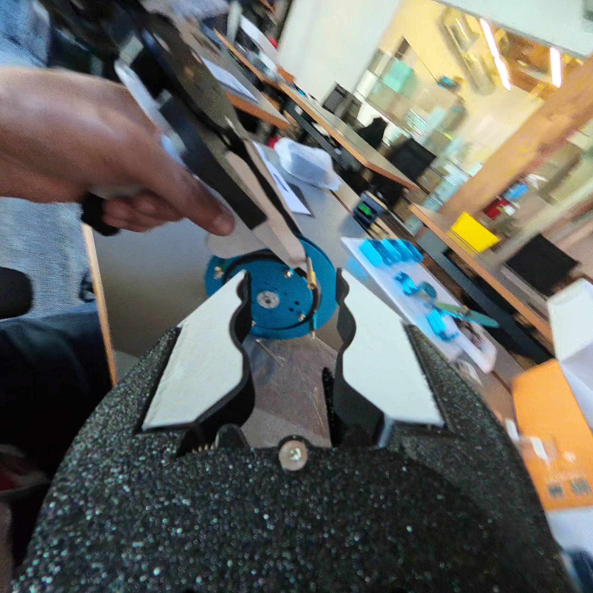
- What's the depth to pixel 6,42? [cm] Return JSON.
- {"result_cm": 174}
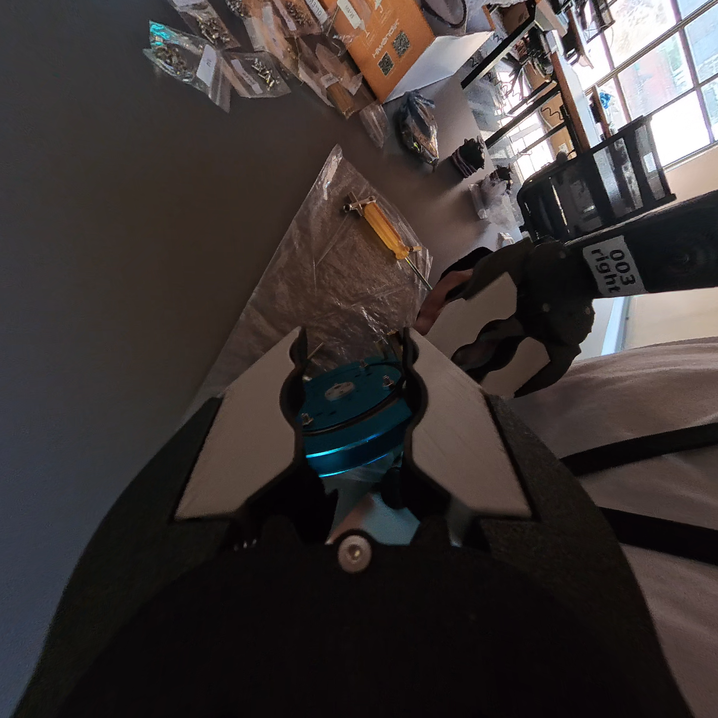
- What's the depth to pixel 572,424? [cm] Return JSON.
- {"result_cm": 25}
